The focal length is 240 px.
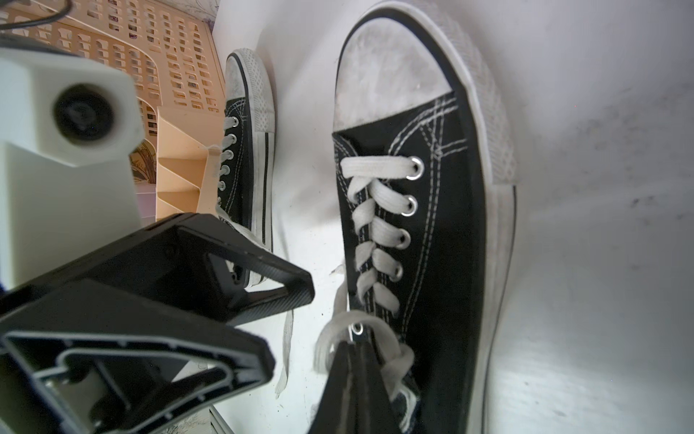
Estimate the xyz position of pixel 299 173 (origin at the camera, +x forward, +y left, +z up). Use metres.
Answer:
(0.238, 0.047, 0.038)

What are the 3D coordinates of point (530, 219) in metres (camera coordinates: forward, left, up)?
(0.101, -0.076, -0.001)

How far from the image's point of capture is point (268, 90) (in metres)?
0.26

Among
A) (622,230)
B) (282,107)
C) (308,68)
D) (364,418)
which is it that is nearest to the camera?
(364,418)

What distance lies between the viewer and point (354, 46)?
11.9cm

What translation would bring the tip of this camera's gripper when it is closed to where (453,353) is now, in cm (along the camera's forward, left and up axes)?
(0.9, -4.5, -0.4)

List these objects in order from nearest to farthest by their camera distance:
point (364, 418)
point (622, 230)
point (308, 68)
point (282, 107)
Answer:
point (364, 418)
point (622, 230)
point (308, 68)
point (282, 107)

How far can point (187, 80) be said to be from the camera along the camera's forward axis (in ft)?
1.20

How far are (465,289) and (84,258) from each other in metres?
0.16

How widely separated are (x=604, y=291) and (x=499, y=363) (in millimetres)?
53

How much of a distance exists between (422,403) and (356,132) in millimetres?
127

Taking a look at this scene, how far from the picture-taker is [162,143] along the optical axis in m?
0.34

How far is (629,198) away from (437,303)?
0.240 ft

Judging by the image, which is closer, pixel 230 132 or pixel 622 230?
pixel 622 230

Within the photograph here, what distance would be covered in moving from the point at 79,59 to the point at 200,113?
27.9 cm

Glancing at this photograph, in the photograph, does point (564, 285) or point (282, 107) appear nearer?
point (564, 285)

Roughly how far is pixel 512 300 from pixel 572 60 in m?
0.09

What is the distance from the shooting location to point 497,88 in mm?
104

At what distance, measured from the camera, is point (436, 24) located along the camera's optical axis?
97 mm

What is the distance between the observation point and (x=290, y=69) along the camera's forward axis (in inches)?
9.39

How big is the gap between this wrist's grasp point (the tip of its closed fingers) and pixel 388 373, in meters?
0.02

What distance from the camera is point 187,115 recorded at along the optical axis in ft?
1.07

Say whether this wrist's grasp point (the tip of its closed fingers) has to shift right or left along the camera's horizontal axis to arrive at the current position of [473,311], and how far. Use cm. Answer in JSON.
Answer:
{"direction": "right", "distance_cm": 4.9}

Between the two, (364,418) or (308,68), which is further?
(308,68)

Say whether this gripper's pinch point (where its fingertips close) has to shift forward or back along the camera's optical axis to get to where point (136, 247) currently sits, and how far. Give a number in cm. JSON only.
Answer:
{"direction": "forward", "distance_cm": 2.0}

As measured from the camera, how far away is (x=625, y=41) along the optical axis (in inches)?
3.08

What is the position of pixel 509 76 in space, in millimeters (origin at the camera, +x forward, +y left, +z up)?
(101, -67, 54)
